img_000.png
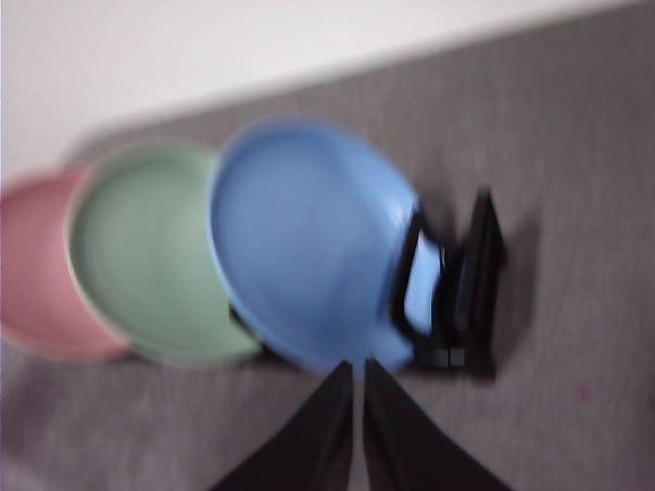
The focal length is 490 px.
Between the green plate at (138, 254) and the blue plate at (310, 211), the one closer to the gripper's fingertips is the blue plate.
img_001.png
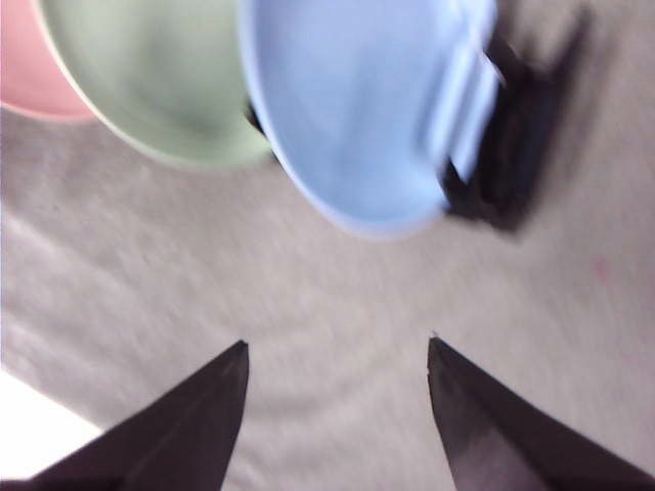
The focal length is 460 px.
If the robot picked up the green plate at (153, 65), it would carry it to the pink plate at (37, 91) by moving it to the left in the frame.
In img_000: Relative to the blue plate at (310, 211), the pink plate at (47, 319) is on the left in the image.
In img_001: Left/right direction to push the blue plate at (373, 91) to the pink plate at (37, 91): left.
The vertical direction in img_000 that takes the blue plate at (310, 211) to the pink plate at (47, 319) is down.
